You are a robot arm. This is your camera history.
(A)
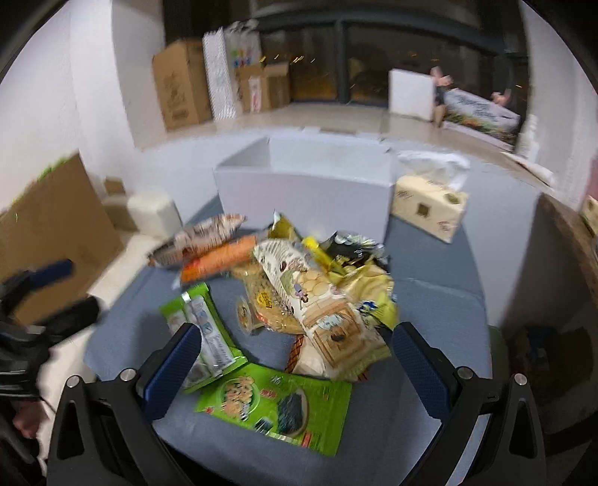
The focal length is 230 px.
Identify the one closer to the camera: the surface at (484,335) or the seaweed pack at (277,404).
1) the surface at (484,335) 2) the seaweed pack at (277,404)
2) the seaweed pack at (277,404)
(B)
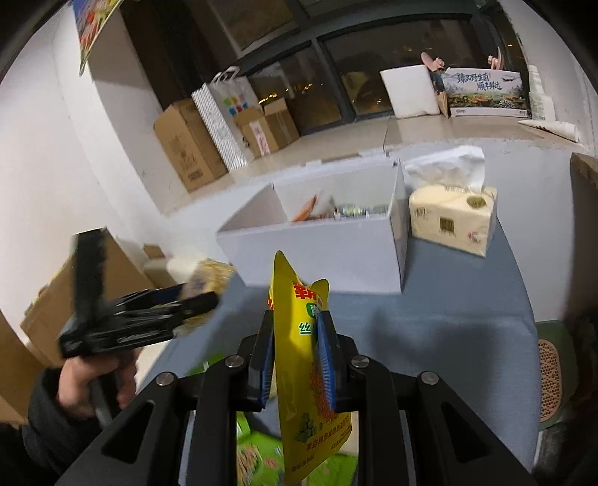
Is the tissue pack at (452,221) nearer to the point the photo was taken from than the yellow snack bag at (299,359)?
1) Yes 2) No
2) No
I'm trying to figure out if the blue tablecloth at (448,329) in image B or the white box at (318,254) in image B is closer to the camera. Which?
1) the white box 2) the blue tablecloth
2) the blue tablecloth
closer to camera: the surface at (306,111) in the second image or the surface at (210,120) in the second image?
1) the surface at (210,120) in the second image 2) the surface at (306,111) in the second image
1) the surface at (210,120) in the second image
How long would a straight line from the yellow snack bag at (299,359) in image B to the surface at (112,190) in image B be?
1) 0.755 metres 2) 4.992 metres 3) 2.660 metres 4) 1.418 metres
4) 1.418 metres
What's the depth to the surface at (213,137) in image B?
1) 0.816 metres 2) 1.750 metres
1) 0.816 metres
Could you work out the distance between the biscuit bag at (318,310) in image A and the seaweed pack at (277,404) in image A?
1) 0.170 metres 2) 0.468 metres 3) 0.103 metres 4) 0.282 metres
3) 0.103 metres
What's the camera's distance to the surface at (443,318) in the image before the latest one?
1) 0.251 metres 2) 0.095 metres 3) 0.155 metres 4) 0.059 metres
1) 0.251 metres
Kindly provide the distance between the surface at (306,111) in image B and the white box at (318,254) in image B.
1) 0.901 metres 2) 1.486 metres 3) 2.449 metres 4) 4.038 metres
1) 0.901 metres
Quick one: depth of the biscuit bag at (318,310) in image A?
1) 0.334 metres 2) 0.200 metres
2) 0.200 metres
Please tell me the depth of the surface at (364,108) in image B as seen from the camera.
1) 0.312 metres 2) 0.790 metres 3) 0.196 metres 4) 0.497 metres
2) 0.790 metres
